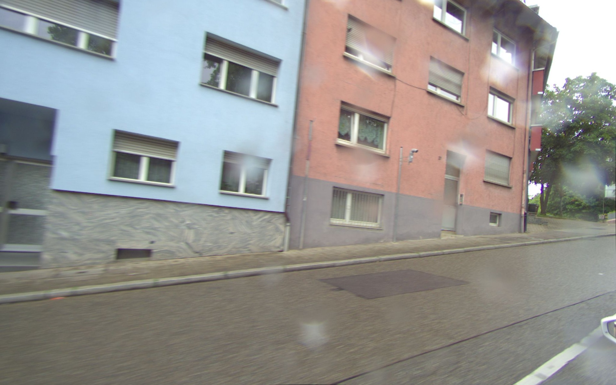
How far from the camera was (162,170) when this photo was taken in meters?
7.65

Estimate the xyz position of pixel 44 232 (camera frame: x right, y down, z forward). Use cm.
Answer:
(-528, 72, 627)

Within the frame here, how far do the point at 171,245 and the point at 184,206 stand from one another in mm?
919

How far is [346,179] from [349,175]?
6.2 inches

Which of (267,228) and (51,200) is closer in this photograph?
(51,200)

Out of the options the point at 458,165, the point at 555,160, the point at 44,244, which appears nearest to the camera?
the point at 44,244

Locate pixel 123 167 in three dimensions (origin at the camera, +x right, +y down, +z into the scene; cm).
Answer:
(-428, -60, 723)

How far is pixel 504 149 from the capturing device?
586 inches

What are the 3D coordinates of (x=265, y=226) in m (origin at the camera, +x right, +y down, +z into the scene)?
(-1.25, 0.83, 8.70)

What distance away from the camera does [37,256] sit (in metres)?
6.24

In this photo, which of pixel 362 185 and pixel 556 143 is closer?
pixel 362 185

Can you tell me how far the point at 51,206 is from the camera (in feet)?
20.8

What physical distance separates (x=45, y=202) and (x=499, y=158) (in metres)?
16.9

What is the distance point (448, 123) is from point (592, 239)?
286 inches

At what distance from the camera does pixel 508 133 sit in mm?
15038

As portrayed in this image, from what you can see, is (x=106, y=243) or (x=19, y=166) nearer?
(x=106, y=243)

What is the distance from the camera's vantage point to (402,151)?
11.4 m

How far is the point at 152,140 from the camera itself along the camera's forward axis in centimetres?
738

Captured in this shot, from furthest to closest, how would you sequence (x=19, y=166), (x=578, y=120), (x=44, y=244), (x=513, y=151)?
1. (x=578, y=120)
2. (x=513, y=151)
3. (x=19, y=166)
4. (x=44, y=244)

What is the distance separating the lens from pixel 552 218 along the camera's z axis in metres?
22.0

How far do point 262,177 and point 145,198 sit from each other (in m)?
2.98

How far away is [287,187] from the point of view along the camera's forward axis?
29.3 ft

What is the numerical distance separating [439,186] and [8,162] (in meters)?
13.1
